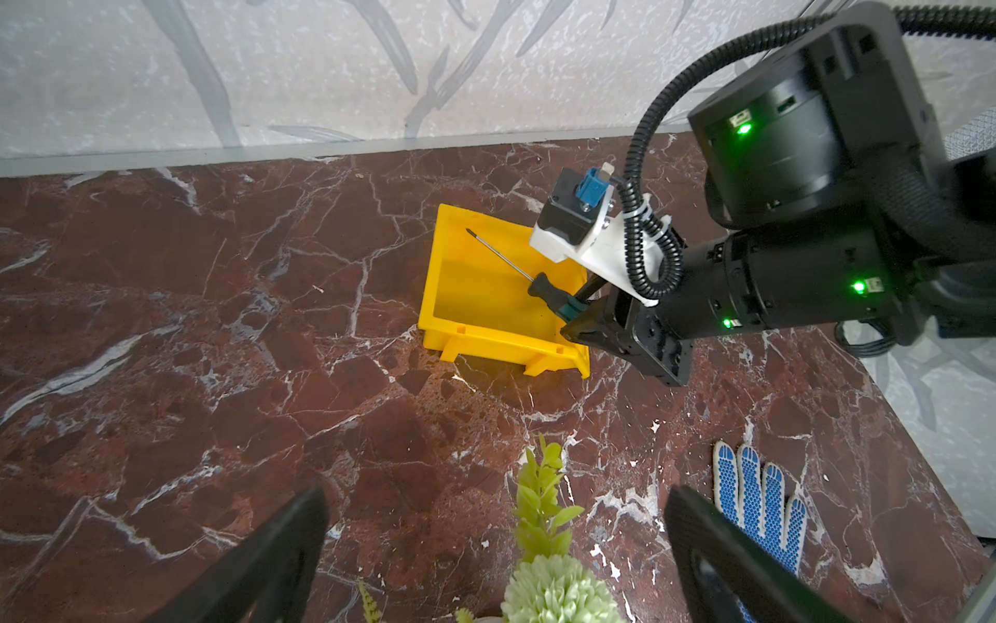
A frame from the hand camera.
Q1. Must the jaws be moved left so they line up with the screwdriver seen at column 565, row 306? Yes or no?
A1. no

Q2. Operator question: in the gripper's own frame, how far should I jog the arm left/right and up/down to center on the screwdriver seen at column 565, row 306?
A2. right by 6.4 centimeters, down by 5.4 centimeters

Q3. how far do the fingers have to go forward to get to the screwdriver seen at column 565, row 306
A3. 22.3 centimeters

